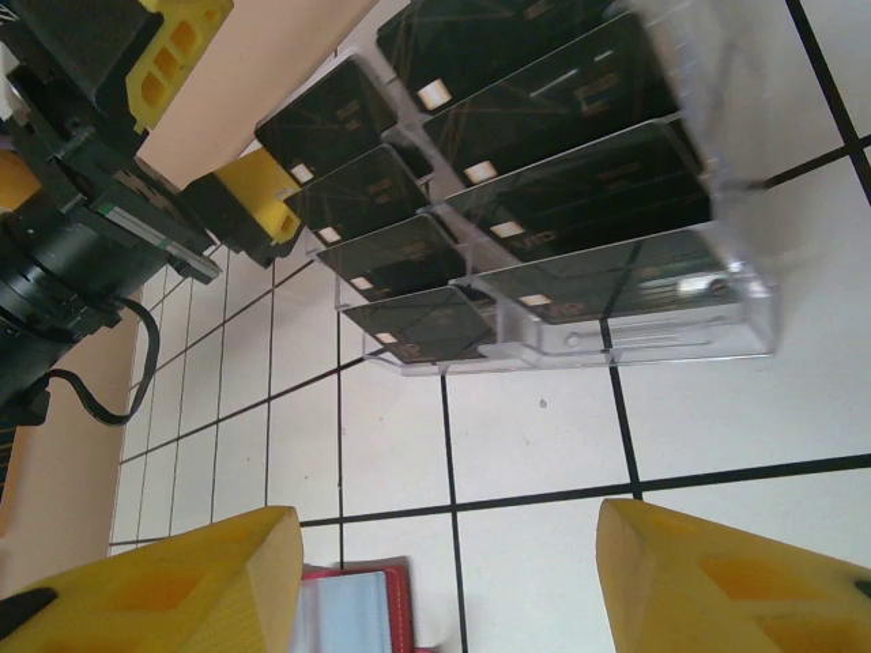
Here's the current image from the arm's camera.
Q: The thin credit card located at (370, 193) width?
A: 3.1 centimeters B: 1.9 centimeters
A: A: 3.1 centimeters
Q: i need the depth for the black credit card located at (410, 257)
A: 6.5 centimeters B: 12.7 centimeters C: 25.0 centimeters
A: C: 25.0 centimeters
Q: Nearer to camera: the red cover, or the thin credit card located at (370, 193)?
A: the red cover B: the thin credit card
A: B: the thin credit card
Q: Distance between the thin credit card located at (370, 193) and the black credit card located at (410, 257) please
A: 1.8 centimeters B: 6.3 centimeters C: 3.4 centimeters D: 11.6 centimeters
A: C: 3.4 centimeters
